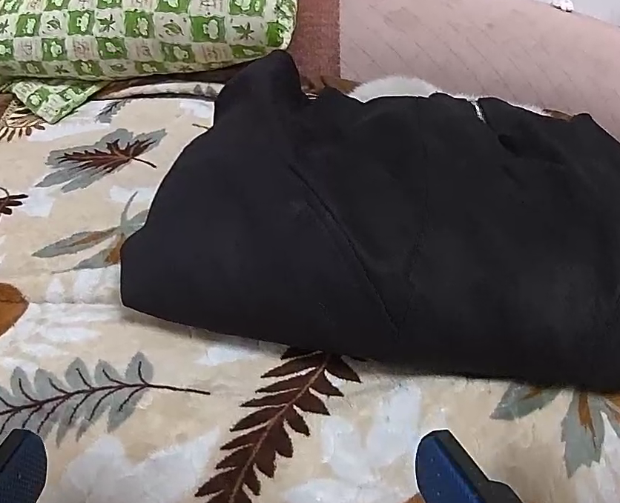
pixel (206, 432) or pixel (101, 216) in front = Pixel (206, 432).
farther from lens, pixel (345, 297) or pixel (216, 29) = Pixel (216, 29).
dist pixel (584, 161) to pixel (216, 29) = 444 millimetres.
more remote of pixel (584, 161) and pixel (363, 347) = Pixel (584, 161).
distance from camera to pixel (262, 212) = 257 millimetres.
